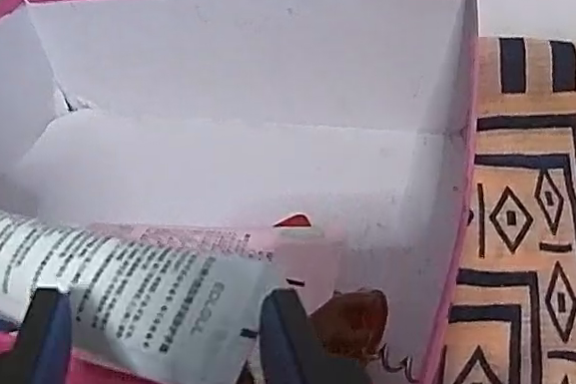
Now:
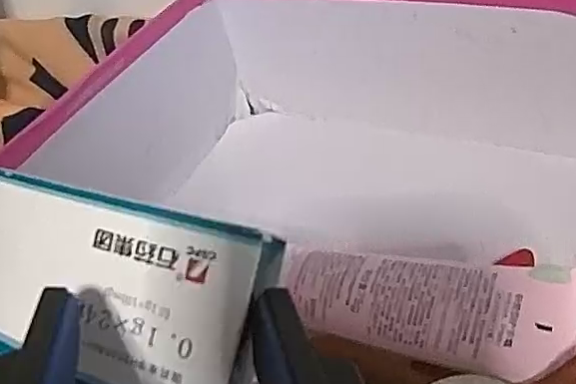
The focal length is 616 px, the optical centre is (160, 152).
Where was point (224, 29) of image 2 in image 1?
[35, 34]
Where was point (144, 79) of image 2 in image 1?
out of view
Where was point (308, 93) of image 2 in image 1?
[117, 88]
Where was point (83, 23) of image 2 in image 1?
out of view
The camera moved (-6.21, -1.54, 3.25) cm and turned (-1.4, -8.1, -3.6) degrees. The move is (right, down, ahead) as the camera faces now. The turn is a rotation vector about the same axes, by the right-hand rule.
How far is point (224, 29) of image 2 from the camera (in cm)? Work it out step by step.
Same point in image 1: (35, 34)
Lens distortion: small
With the camera's turn undone = (35, 34) rotated by (1.4, 8.1, 3.6) degrees = (131, 16)
Disparity in x = 131 − 224 = -93 px
Pixels from centre = 131 − 160 = -29 px
Depth = (focal length × move right − pixels from centre × move ahead) / disparity = (616 × (-6.21) − (-29) × 3.25) / (-93) = (-3825.36 − (-94.25)) / (-93) = -3731.11 / (-93) = 40.1 cm
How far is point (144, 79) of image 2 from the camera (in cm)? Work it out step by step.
Same point in image 1: out of view, so can't triangulate
Depth ≈ 34.2 cm
